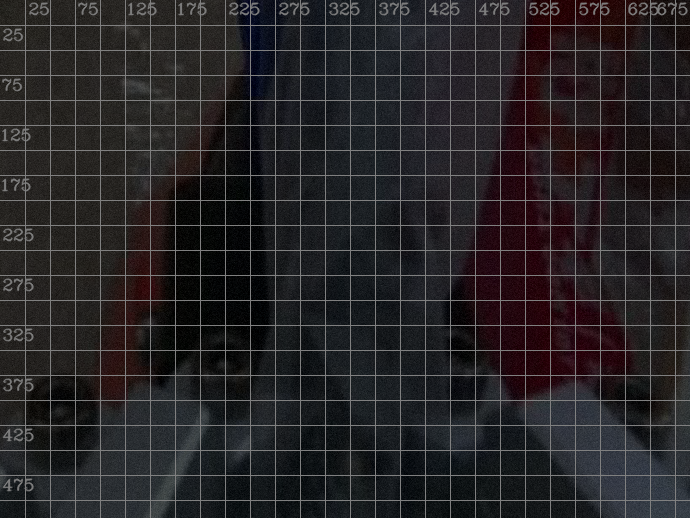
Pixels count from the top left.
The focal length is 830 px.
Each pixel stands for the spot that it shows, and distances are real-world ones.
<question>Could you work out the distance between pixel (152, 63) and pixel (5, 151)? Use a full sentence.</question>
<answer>Measured point to point, pixel (152, 63) and pixel (5, 151) are 10.3 centimetres apart.</answer>
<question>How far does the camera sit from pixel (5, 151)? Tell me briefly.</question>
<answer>The camera sees pixel (5, 151) at a depth of 44.4 centimetres.</answer>
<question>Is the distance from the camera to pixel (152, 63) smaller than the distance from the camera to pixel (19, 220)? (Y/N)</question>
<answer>N</answer>
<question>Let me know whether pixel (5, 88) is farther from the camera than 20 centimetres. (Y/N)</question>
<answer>Y</answer>
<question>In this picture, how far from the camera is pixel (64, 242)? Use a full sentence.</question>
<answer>Seen from the camera, pixel (64, 242) lies at a depth of 44.1 centimetres.</answer>
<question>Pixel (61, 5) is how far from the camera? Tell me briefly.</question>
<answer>Looking through the camera, pixel (61, 5) is about 48.9 centimetres away.</answer>
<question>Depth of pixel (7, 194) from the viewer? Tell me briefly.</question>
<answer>Pixel (7, 194) sits 43.6 centimetres from the camera.</answer>
